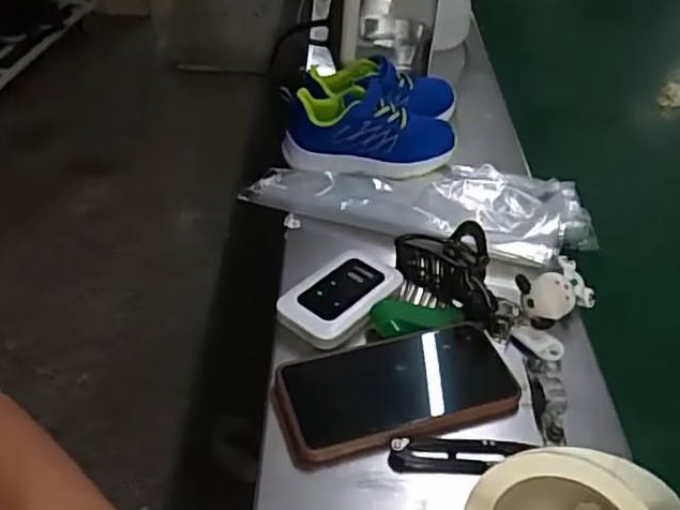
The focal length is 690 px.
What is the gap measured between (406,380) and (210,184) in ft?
4.788

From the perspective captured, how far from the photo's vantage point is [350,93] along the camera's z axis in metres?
0.677

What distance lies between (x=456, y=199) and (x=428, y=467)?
284 mm

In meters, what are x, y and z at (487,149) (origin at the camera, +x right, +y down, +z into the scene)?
(0.160, -0.115, 0.753)

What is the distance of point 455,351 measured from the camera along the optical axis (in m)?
0.531

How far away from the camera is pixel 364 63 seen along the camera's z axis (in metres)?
0.739

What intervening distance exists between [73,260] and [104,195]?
295mm

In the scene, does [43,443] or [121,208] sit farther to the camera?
[121,208]

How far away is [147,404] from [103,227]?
0.599m

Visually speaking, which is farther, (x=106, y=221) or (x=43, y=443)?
(x=106, y=221)

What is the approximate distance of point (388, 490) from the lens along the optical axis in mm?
430

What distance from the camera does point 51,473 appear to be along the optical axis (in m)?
0.323

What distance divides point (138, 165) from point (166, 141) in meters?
0.126

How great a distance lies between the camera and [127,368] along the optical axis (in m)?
1.420

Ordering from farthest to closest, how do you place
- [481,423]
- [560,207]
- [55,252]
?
[55,252] > [560,207] > [481,423]

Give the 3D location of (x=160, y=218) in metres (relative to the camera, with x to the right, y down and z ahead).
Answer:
(-0.476, -0.098, 1.837)

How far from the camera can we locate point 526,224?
60.6 cm

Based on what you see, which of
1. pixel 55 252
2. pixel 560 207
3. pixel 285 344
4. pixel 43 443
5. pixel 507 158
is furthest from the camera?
pixel 55 252

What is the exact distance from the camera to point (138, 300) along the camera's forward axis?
153.6cm

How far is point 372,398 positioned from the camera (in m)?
0.469

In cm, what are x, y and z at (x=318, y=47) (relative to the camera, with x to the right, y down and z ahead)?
(-2.9, -28.4, 95.0)

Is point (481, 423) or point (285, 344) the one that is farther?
point (285, 344)

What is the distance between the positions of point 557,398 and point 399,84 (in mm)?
402
